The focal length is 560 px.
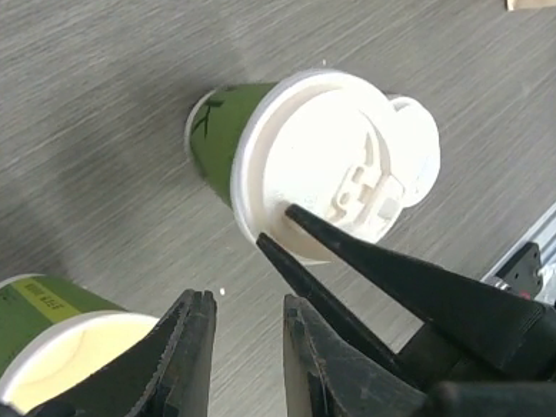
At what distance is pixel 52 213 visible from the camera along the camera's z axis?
11.52 inches

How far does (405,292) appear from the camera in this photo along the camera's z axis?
193 millimetres

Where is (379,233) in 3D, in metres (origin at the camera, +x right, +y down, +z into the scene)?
(0.048, 0.012, 0.272)

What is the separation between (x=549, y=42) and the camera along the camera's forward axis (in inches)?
23.10

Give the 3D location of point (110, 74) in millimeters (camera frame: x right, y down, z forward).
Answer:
(-90, -72, 301)

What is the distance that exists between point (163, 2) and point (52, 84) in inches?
3.11

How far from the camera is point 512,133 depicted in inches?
22.51

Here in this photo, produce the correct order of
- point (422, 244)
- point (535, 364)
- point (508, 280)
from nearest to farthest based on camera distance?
point (535, 364) < point (422, 244) < point (508, 280)

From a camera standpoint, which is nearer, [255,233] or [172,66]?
[255,233]

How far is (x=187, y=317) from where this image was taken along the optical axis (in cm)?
11.7

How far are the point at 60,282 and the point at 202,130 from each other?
0.109 meters

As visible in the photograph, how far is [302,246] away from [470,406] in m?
0.217

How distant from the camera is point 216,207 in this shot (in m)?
0.359

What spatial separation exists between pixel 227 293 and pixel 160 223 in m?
0.074

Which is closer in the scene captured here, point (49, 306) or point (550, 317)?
point (550, 317)

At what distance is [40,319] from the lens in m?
0.217

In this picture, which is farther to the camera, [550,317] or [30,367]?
[30,367]

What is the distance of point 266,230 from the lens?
24.2 cm

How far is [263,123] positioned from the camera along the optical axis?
23.7 cm

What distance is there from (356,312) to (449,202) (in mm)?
143

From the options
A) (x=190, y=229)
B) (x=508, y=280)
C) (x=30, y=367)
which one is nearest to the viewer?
(x=30, y=367)

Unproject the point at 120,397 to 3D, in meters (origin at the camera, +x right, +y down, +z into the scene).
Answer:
(-0.022, 0.026, 0.075)

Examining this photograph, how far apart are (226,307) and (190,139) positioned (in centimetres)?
12.0
